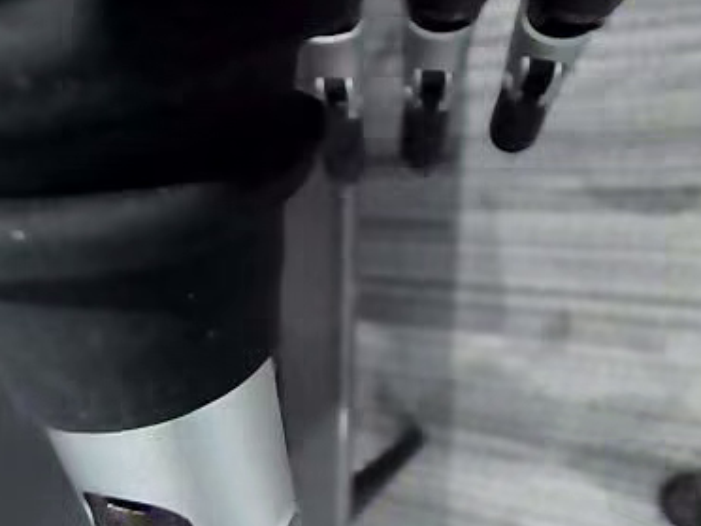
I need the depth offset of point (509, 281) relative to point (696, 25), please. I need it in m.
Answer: 0.126m.
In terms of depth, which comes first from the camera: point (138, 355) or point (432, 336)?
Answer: Point (138, 355).
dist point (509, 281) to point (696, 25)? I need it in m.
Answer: 0.298m.
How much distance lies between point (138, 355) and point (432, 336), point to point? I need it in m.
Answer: 0.603m.
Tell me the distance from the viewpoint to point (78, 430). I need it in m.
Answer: 0.075m.
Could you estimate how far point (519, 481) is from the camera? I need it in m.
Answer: 0.617m.
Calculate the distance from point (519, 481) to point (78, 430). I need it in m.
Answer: 0.626m.
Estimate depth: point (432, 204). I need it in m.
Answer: 0.637m.
